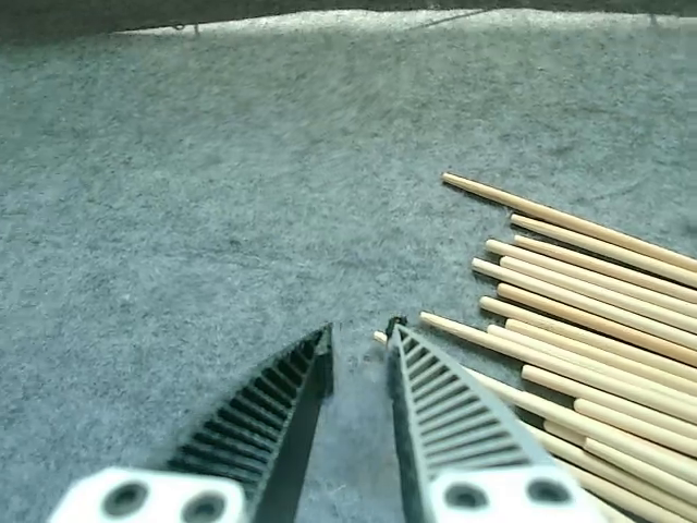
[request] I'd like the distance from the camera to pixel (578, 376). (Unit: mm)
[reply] 187 mm
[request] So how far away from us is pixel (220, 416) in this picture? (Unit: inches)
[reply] 3.8 in
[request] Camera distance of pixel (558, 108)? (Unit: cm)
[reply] 27.0 cm
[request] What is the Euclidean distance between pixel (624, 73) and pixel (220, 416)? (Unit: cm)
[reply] 28.9 cm
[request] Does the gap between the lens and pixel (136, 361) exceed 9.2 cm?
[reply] yes
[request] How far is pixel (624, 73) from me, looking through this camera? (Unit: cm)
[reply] 27.7 cm
